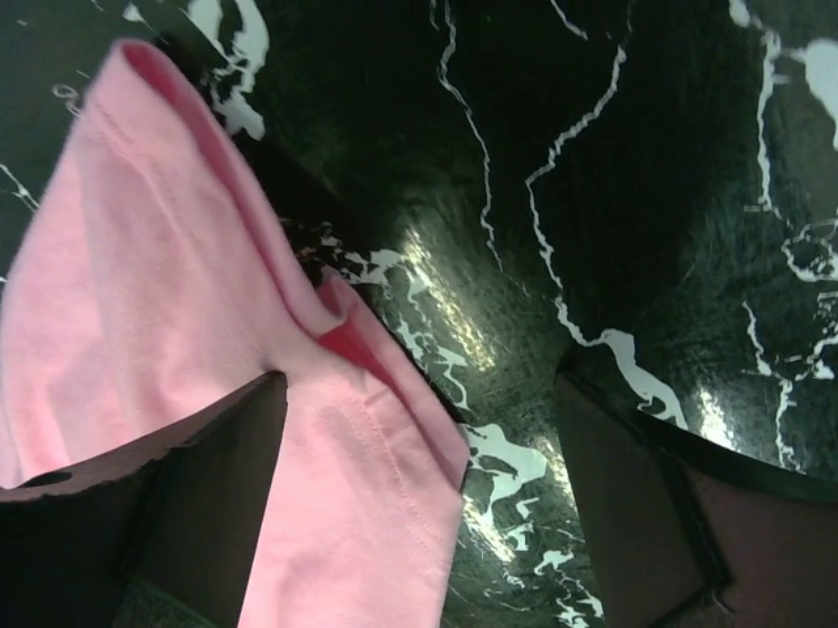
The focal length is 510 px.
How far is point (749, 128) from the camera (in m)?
0.103
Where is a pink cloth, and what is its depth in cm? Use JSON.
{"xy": [159, 291], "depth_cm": 14.0}
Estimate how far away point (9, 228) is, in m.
0.159
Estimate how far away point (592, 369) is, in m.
0.146
